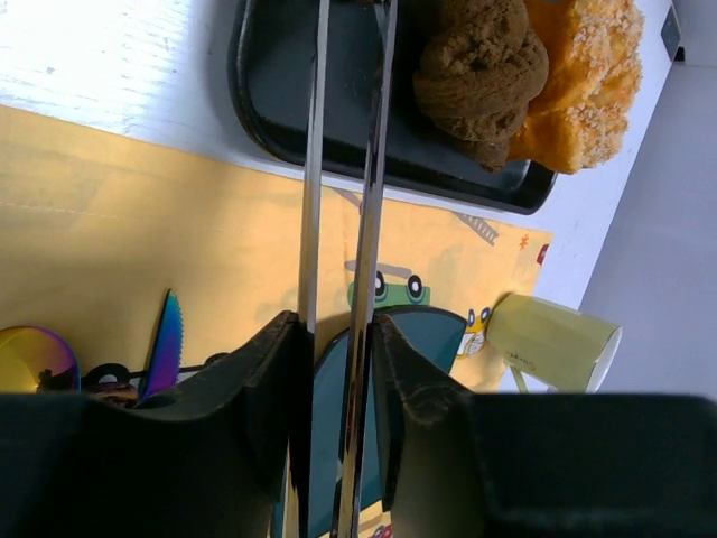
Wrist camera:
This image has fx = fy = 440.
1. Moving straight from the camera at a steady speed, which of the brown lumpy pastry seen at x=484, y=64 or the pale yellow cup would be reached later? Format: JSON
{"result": "the pale yellow cup"}
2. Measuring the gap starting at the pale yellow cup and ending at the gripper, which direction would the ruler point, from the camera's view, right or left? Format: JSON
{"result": "left"}
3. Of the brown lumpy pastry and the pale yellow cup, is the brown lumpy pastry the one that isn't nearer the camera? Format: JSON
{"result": "no"}
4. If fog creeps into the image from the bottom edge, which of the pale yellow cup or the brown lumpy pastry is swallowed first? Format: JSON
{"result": "the pale yellow cup"}
